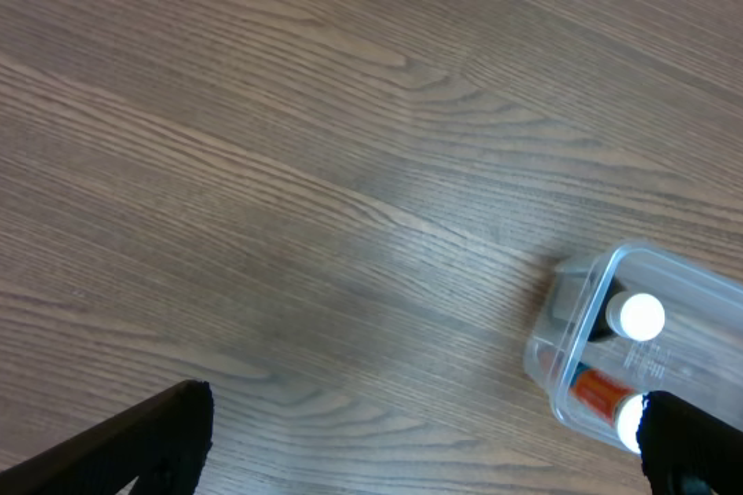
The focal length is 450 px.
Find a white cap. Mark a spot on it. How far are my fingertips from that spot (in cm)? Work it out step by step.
Where the fingertips would meet: at (419, 406), depth ≈ 9.5 cm
White cap: at (634, 308), depth ≈ 27.9 cm
Forward = object depth − fingertip depth = 27.9 − 9.5 = 18.4 cm
Right of the fingertips ≈ 13.3 cm
Down from the fingertips ≈ 0.4 cm
Distance = √(forward² + right² + down²) = √(18.4² + 13.3² + 0.4²) = 22.7 cm
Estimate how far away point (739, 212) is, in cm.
41.2
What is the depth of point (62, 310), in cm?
33.9
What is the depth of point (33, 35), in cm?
33.9
